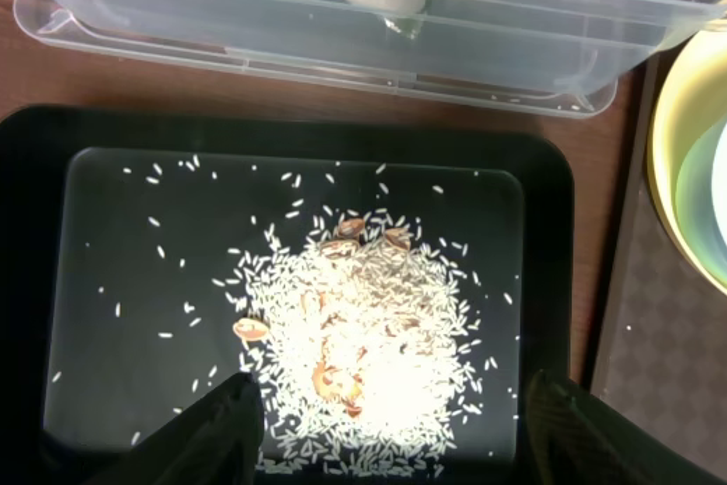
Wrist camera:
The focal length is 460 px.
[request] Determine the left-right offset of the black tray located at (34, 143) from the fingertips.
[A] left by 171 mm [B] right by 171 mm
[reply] A
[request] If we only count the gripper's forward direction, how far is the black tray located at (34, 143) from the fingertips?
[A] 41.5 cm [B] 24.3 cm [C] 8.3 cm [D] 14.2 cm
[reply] D
